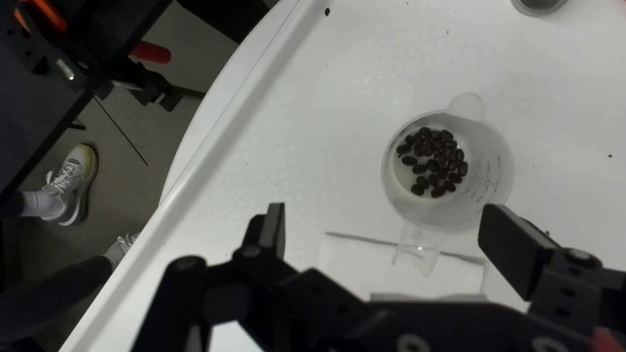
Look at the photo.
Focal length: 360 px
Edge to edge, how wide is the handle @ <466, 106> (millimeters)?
28 millimetres
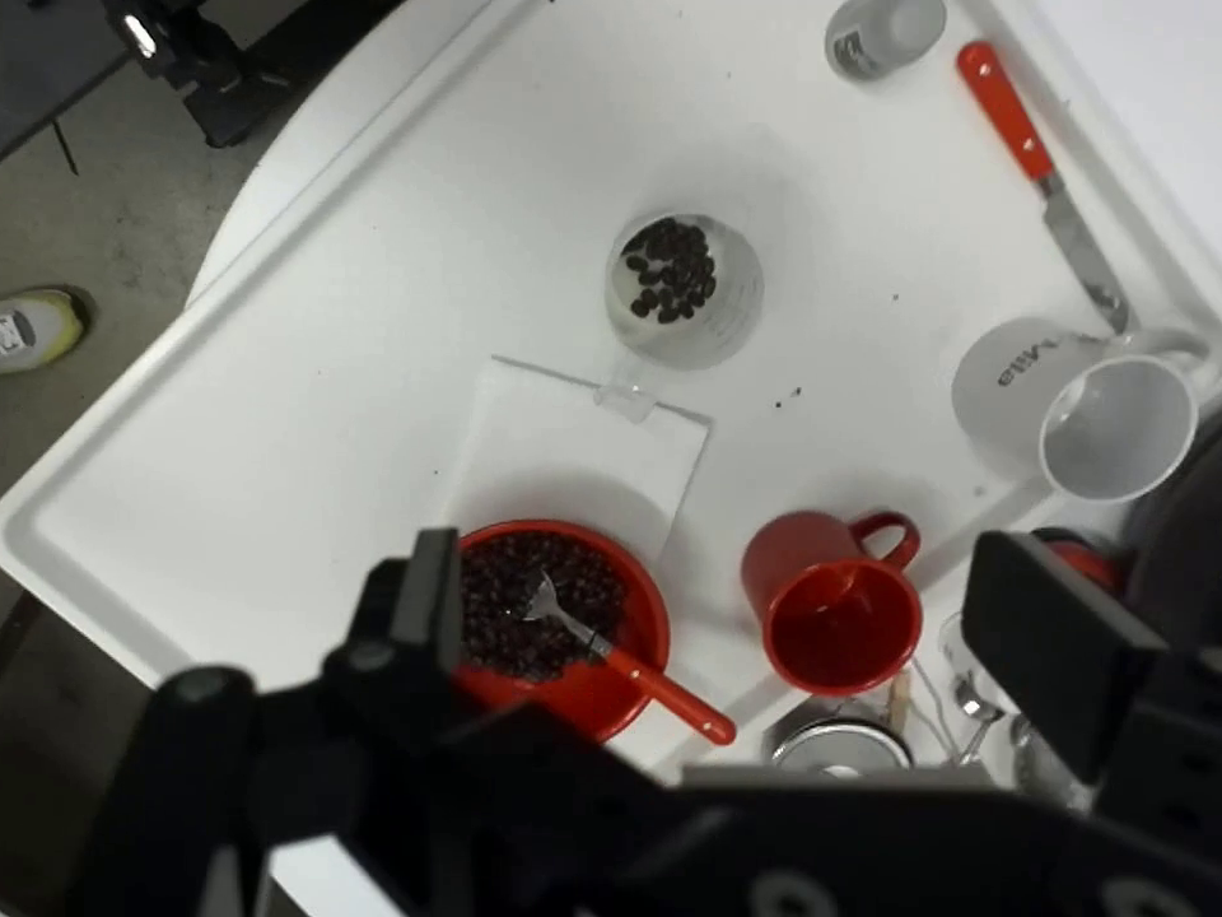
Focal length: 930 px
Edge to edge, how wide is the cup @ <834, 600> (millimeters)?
94 millimetres
